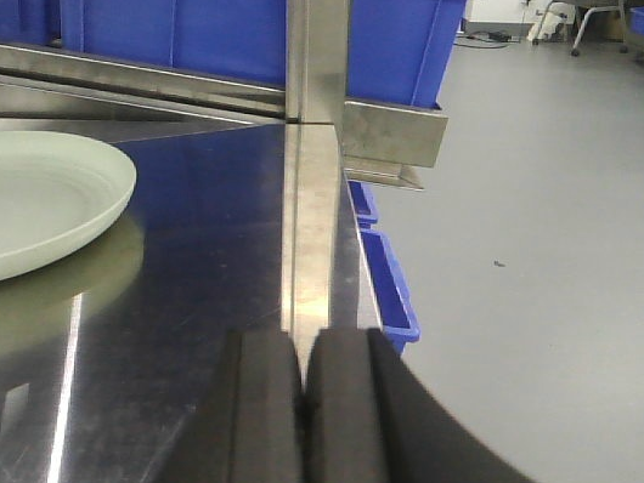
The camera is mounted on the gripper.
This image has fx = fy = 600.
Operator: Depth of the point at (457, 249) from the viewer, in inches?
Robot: 77.2 in or so.
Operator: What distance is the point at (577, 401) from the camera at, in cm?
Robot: Around 139.4 cm.
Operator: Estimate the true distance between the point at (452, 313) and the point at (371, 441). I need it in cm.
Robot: I get 161.5 cm.
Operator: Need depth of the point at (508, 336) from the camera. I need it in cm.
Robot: Looks like 157.9 cm.
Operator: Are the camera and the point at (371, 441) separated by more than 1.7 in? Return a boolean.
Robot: True
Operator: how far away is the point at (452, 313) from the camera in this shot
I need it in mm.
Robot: Somewhere near 1656 mm.
